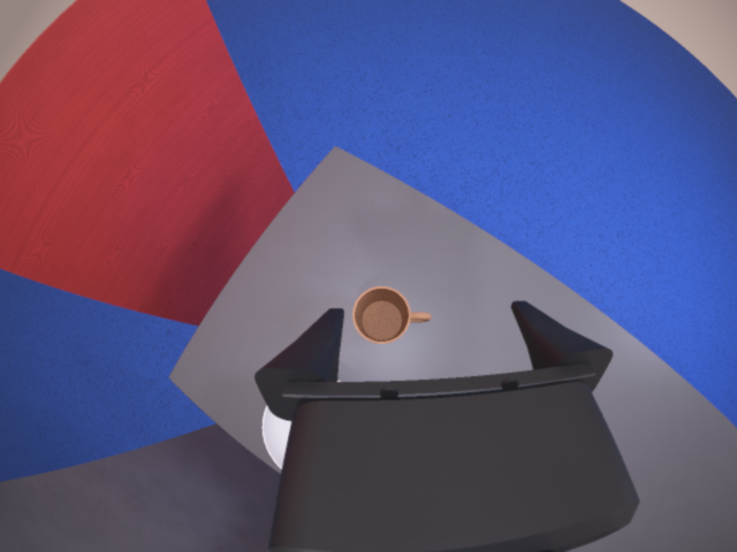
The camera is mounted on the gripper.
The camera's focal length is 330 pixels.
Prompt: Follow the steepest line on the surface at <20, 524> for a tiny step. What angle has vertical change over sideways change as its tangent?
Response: 90°

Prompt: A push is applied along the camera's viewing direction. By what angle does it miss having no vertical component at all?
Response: 75°

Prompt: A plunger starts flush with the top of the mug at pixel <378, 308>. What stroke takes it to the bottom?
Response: 0.066 metres

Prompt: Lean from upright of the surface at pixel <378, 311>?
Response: 90°

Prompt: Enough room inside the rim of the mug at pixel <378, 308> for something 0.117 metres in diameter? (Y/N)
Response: N

